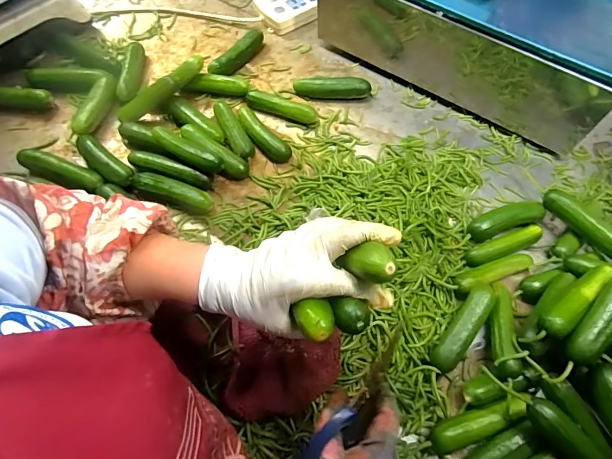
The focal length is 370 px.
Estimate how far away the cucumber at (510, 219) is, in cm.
54.0
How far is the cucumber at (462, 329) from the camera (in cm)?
46.0
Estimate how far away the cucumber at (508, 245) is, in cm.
52.5
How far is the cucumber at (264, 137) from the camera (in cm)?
60.0
